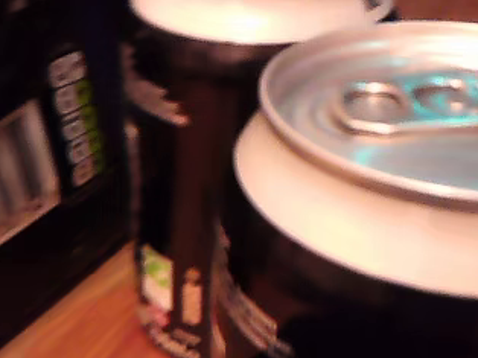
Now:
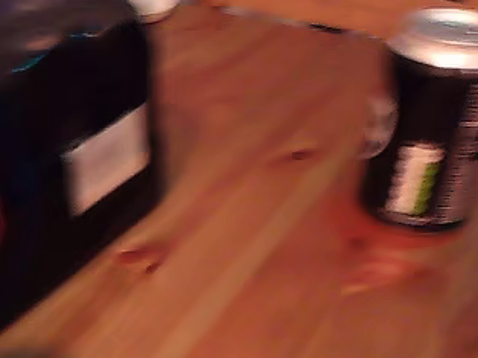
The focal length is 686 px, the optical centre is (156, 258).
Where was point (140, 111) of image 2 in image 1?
out of view
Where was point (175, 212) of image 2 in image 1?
hidden
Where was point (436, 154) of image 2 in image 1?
out of view
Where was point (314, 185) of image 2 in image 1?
out of view
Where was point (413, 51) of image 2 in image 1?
out of view
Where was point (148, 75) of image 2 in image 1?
out of view
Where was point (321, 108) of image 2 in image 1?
out of view
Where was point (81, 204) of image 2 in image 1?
hidden
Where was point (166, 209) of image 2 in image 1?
hidden
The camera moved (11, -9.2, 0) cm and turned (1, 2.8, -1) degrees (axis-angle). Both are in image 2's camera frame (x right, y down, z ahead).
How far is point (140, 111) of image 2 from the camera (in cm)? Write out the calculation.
Same point in image 1: out of view, so can't triangulate
Estimated depth: about 37.3 cm
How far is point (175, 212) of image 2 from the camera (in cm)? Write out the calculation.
Same point in image 1: hidden, so can't triangulate
Estimated depth: about 42.0 cm
